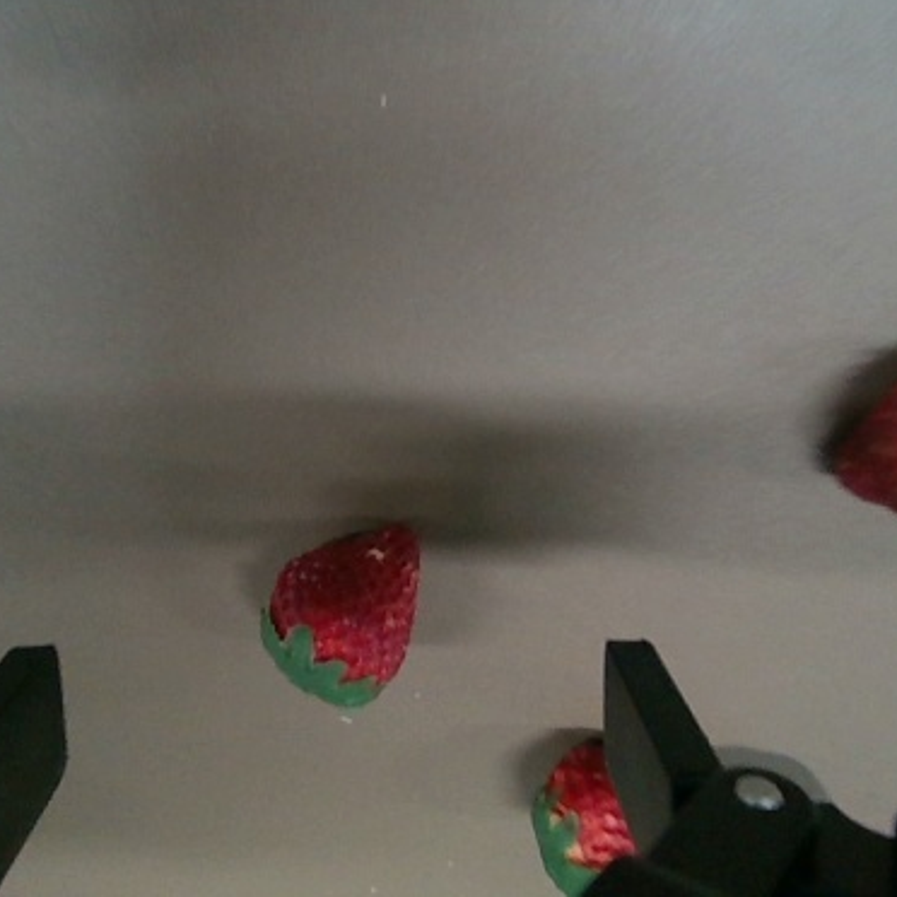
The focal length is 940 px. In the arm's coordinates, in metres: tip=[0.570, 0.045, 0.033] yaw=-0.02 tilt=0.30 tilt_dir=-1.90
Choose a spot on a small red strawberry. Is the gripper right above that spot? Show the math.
Small red strawberry: at (575, 813)
Going straight down, the gripper lands at: (357, 550)
Error right in the image: about 0.048 m
Error up in the image: about -0.064 m
Image right, in the arm's axes = (cos(yaw), sin(yaw)) = (cos(-0.02), sin(-0.02)) = (1.000, -0.020)
Image up, in the arm's axes = (-sin(yaw), cos(yaw)) = (0.020, 1.000)
Move = error right * image right + error up * image up = 0.048 * (1.000, -0.020) + (-0.064) * (0.020, 1.000) = (0.047, -0.065) m
Target = tip + move = (0.570, 0.045) + (0.047, -0.065) = (0.617, -0.020) m
Distance to move = sqrt(0.047^2 + (-0.065)^2) = 0.080 m
Lined up (within 0.02 m)? 0.080 >= 0.02, so no
